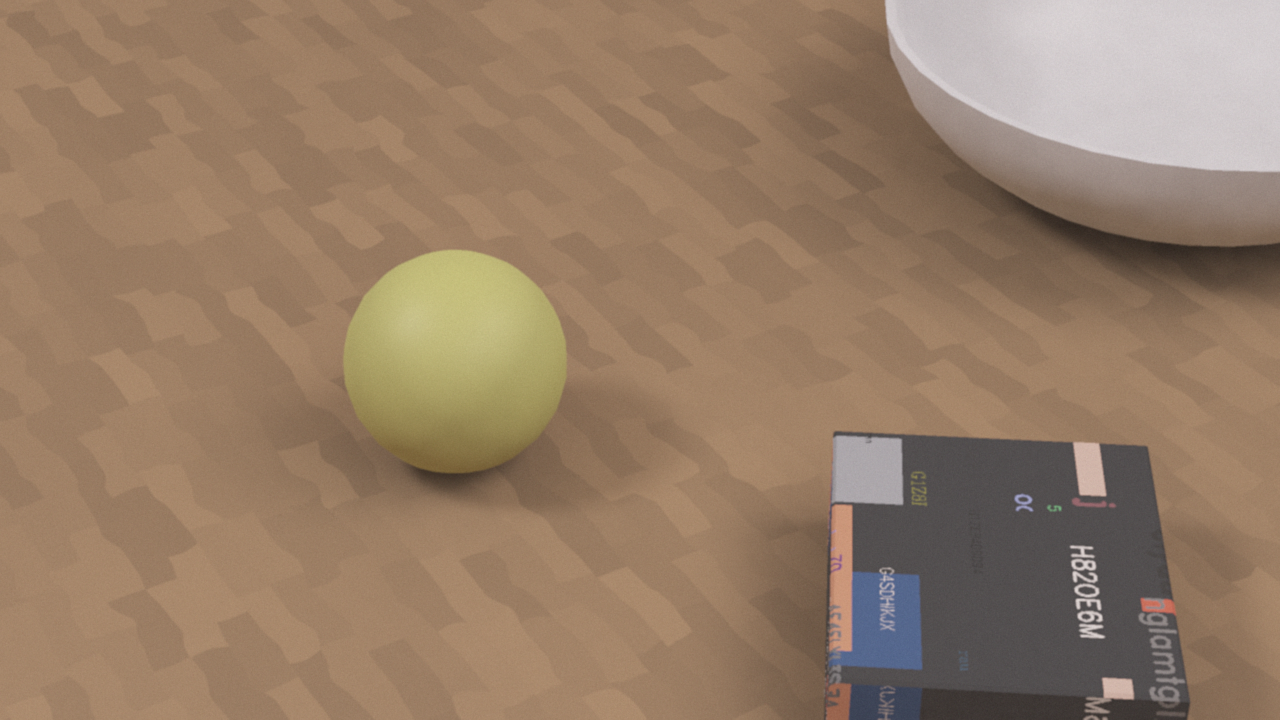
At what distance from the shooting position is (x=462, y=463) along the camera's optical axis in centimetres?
59.9

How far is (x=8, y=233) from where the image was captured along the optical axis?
0.718 m

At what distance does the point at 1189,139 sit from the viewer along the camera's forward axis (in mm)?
760

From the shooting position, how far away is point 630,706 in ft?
1.793

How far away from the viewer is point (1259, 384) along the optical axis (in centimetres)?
65.4

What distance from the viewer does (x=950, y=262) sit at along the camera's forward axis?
70.6cm

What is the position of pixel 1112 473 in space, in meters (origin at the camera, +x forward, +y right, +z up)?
(0.573, 0.113, -0.027)

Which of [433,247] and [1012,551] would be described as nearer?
[1012,551]

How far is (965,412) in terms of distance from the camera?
0.643 m

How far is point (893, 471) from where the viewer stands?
1.882 ft

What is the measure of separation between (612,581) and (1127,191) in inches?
7.45

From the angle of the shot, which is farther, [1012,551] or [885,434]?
[885,434]

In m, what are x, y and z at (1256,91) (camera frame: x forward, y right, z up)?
(0.783, 0.201, 0.088)

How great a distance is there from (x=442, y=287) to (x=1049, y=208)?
19.7 cm

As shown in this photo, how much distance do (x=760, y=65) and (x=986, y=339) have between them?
0.176 metres

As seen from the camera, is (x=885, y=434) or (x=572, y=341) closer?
(x=885, y=434)

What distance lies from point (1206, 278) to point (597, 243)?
17.9 centimetres
